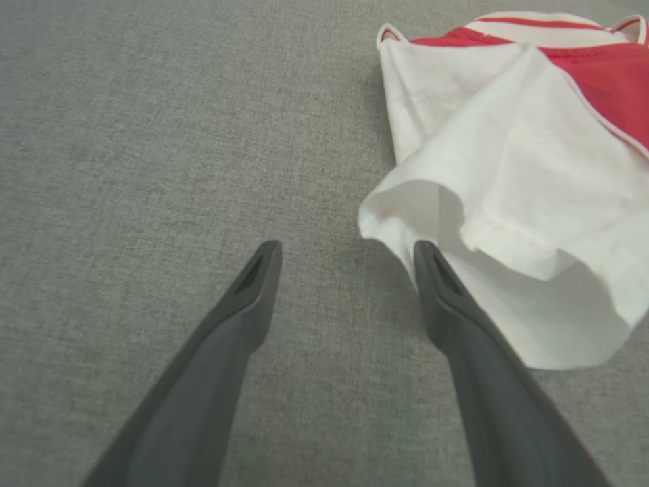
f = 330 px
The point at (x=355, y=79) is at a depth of 16.3 cm.
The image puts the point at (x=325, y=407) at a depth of 10.7 cm.
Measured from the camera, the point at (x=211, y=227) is 12.4 cm away.
